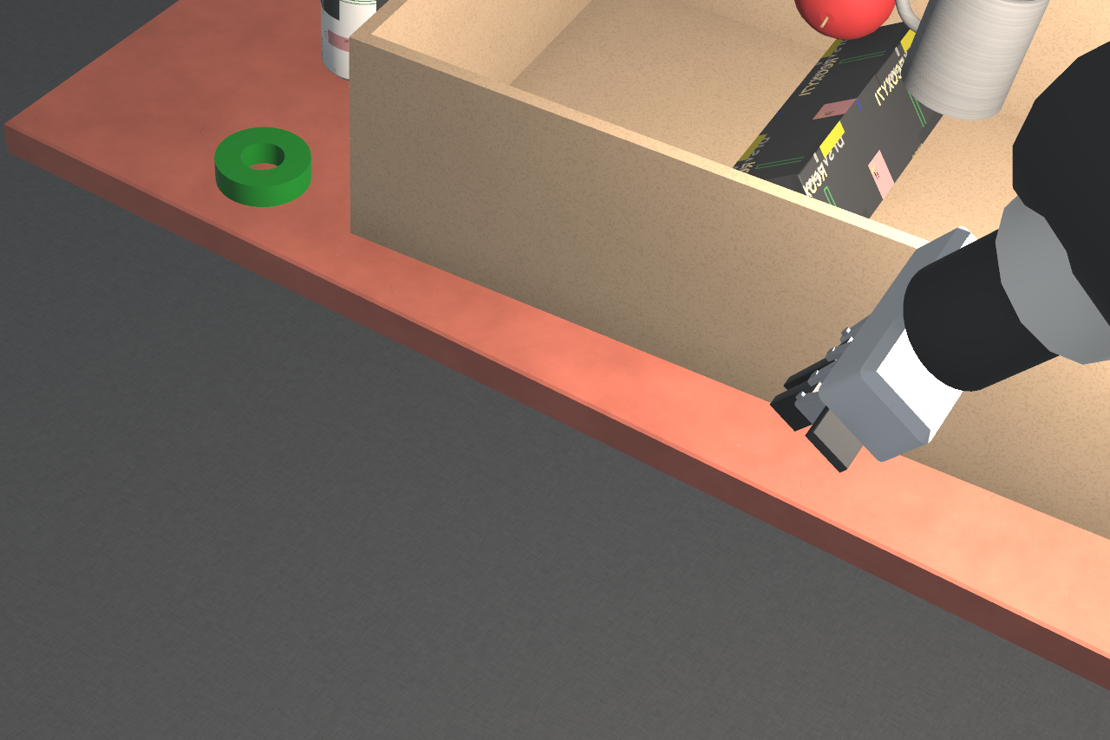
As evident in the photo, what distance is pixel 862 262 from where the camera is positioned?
1.420m

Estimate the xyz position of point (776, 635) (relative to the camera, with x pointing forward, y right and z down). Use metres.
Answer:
(2.275, 0.220, 0.264)

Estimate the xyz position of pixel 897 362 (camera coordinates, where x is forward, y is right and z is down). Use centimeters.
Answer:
(98.7, 14.8, -0.3)

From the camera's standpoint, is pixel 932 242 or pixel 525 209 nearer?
pixel 932 242

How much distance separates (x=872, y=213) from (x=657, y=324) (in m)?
0.193

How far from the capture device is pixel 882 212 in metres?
1.681

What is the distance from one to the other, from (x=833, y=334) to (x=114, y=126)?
0.585 m

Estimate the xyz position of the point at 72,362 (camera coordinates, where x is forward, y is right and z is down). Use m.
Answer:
(2.503, -0.528, -0.008)

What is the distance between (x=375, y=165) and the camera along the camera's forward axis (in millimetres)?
1581

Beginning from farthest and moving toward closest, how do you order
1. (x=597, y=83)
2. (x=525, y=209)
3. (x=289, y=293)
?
(x=289, y=293) > (x=597, y=83) > (x=525, y=209)

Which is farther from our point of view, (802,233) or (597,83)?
(597,83)

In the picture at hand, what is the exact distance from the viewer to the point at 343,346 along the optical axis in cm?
254.6

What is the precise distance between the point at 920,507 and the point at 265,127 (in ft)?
1.857

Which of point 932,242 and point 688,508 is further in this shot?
point 688,508

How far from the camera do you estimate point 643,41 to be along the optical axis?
5.980 ft

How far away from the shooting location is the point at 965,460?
1477 millimetres

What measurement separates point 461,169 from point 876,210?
0.331m

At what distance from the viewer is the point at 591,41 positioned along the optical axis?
5.967 ft

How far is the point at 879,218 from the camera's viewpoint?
5.498 ft

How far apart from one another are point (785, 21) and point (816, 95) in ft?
0.625

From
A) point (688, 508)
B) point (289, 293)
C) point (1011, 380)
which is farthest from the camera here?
point (289, 293)

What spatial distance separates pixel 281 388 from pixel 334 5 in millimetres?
835

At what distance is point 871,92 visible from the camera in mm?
1634
